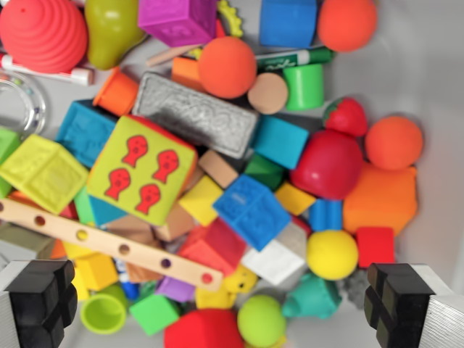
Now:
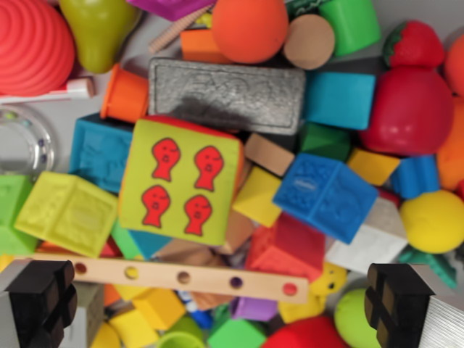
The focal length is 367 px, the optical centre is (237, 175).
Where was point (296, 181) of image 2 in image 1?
[233, 194]
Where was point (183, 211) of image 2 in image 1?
[138, 192]
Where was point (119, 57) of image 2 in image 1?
[121, 61]
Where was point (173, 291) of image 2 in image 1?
[112, 260]
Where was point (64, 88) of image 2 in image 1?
[69, 73]
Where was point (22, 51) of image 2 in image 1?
[46, 38]
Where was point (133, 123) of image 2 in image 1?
[117, 116]
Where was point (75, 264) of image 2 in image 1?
[35, 217]
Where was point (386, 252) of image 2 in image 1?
[287, 267]
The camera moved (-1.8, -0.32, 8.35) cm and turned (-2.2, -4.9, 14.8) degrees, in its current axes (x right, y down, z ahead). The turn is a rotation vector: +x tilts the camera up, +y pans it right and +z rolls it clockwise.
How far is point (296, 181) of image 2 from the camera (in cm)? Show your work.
Match in image 1: (233, 194)
Lens distortion: small
Without the rotation = (233, 194) rotated by (2.2, 4.9, -14.8) degrees = (267, 176)
Disparity in x = 267 - 296 = -29 px
Pixels from centre = 267 - 237 = 30 px
Depth = (focal length * move right - pixels from centre * move ahead) / disparity = (367 * (-1.8) - 30 * 8.35) / (-29) = (-660.6 - 250.5) / (-29) = -911.1 / (-29) = 31.4 cm
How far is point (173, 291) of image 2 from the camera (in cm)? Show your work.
Match in image 1: (112, 260)
Lens distortion: small
Without the rotation = (112, 260) rotated by (2.2, 4.9, -14.8) degrees = (170, 268)
Disparity in y = 268 - 291 = -23 px
Pixels from centre = 268 - 175 = 93 px
Depth = (focal length * move down - pixels from centre * move ahead) / disparity = (367 * (-0.32) - 93 * 8.35) / (-23) = (-117.44 - 776.55) / (-23) = -893.99 / (-23) = 38.9 cm
